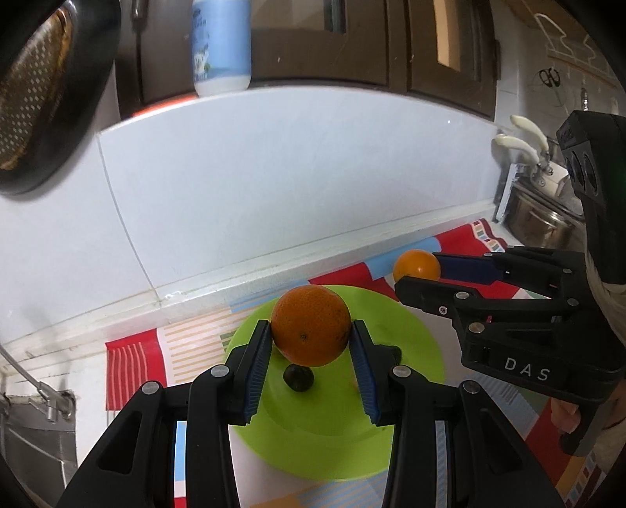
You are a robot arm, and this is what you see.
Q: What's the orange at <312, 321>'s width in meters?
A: 0.036 m
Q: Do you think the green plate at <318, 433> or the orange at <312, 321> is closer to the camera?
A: the orange
